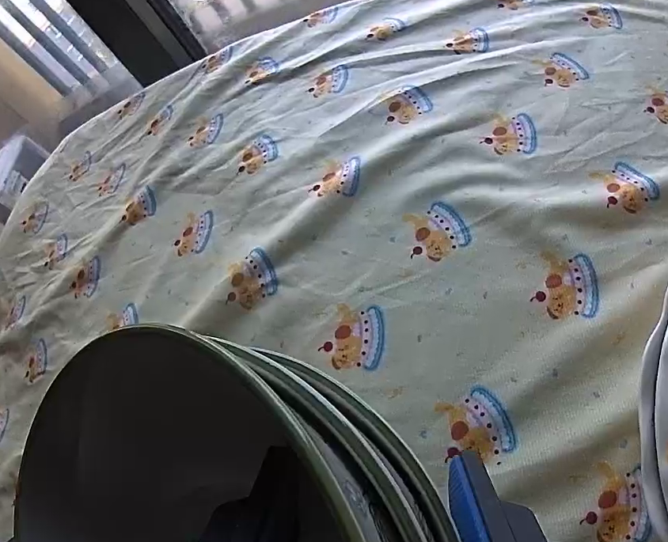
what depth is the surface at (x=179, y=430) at 11.9 centimetres.
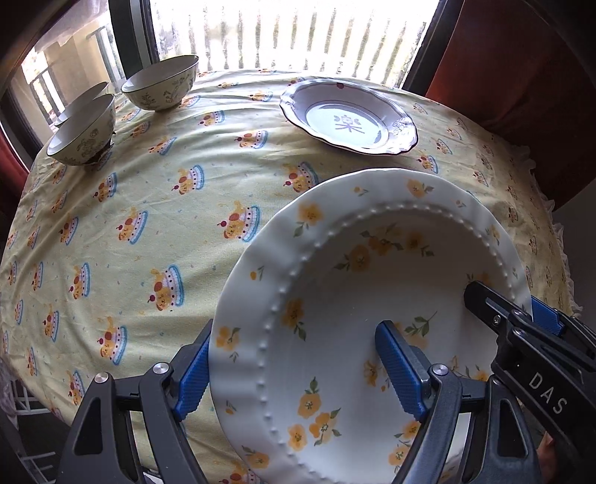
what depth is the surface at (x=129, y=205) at 18.9 centimetres.
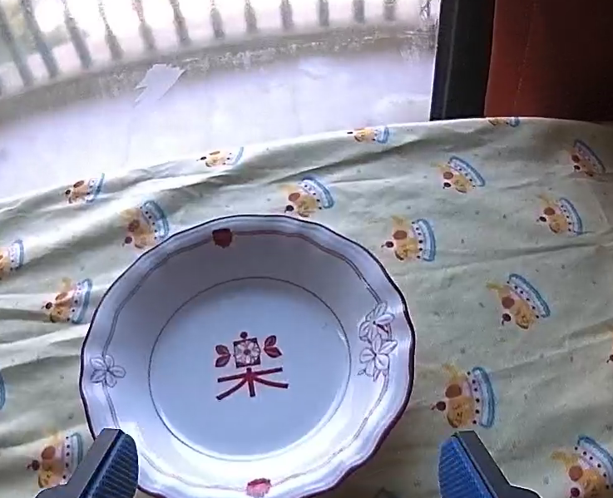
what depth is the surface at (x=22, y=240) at 35.8 centimetres.
